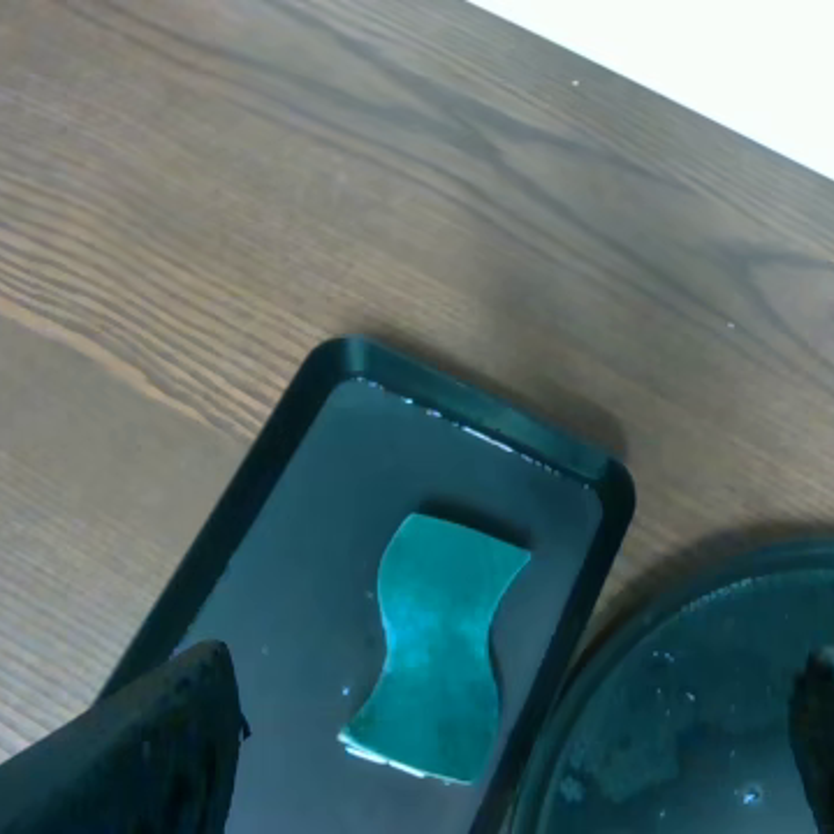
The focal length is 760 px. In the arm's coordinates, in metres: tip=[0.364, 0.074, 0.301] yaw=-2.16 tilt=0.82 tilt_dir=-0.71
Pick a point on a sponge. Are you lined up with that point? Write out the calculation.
Sponge: pixel (436, 642)
Going straight down, the gripper lands at: (431, 690)
Error right in the picture ≈ 0.001 m
Error up in the picture ≈ 0.021 m
Picture right, in the arm's axes = (cos(yaw), sin(yaw)) = (cos(-2.16), sin(-2.16)) = (-0.556, -0.831)
Picture up, in the arm's axes = (-sin(yaw), cos(yaw)) = (0.831, -0.556)
Move = error right * picture right + error up * picture up = 0.001 * (-0.556, -0.831) + 0.021 * (0.831, -0.556) = (0.017, -0.013) m
New position = tip + move = (0.364, 0.074) + (0.017, -0.013) = (0.381, 0.061) m
Length of the move = sqrt(0.017^2 + (-0.013)^2) = 0.021 m
Lined up (within 0.02 m)? 0.021 >= 0.02, so no
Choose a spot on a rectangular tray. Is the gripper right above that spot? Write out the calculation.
Rectangular tray: pixel (272, 557)
Going straight down, the gripper lands at: (431, 690)
Error right in the picture ≈ -0.087 m
Error up in the picture ≈ 0.065 m
Picture right, in the arm's axes = (cos(yaw), sin(yaw)) = (cos(-2.16), sin(-2.16)) = (-0.556, -0.831)
Picture up, in the arm's axes = (-sin(yaw), cos(yaw)) = (0.831, -0.556)
Move = error right * picture right + error up * picture up = -0.087 * (-0.556, -0.831) + 0.065 * (0.831, -0.556) = (0.102, 0.036) m
New position = tip + move = (0.364, 0.074) + (0.102, 0.036) = (0.466, 0.110) m
Length of the move = sqrt(0.102^2 + 0.036^2) = 0.108 m
Lined up (within 0.02 m)? 0.108 >= 0.02, so no
